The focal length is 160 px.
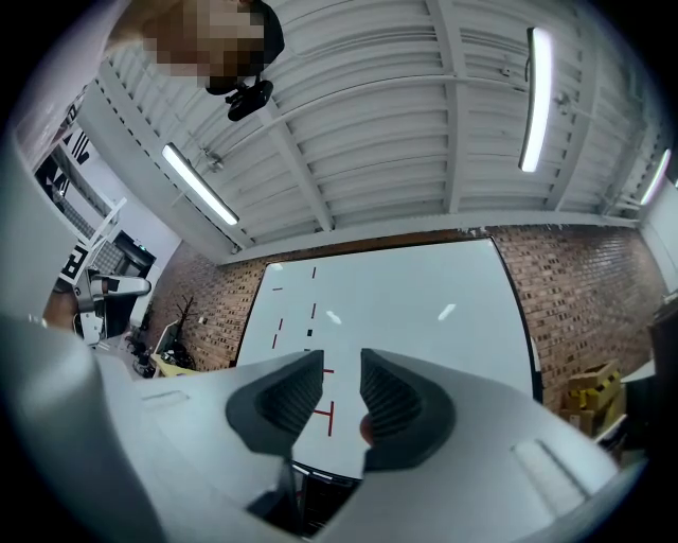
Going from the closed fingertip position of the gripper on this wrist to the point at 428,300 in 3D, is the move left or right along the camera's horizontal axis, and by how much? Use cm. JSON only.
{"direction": "right", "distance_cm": 32.4}

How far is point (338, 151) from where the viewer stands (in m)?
1.356

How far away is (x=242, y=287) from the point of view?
202.7 centimetres

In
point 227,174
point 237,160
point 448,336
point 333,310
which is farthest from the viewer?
point 227,174

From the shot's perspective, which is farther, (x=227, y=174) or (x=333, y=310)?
(x=227, y=174)

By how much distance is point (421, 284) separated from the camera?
1.840 feet

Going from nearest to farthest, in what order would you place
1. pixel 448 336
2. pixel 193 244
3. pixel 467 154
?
pixel 448 336 < pixel 467 154 < pixel 193 244

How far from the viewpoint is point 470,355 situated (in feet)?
1.236

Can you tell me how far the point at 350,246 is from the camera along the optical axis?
5.791 ft

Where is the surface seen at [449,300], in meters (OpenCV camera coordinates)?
(0.388, 0.105, 0.492)

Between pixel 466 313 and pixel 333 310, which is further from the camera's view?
pixel 333 310

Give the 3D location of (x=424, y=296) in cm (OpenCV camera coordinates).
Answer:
(30.6, 9.2, 53.4)

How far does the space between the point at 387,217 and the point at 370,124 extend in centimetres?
112.9

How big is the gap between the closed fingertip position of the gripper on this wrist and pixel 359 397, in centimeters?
47.4

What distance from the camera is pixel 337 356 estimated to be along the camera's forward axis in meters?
0.519

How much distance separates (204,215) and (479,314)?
11.093ft

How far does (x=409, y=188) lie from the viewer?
1599 millimetres

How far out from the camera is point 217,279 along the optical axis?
2399 millimetres

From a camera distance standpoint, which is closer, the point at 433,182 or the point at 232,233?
the point at 433,182

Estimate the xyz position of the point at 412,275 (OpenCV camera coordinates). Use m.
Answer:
(0.287, 0.017, 0.592)

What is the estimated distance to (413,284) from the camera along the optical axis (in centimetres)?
57.1

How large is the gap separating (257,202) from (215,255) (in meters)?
1.388

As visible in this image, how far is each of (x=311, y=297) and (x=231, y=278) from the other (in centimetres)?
221.8

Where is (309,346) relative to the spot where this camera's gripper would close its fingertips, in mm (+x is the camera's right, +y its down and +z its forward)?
(-105, 234, 464)

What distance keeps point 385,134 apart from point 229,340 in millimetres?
2755

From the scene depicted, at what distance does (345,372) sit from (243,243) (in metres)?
2.765

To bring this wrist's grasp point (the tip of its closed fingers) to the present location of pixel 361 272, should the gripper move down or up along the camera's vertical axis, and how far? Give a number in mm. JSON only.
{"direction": "up", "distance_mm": 48}
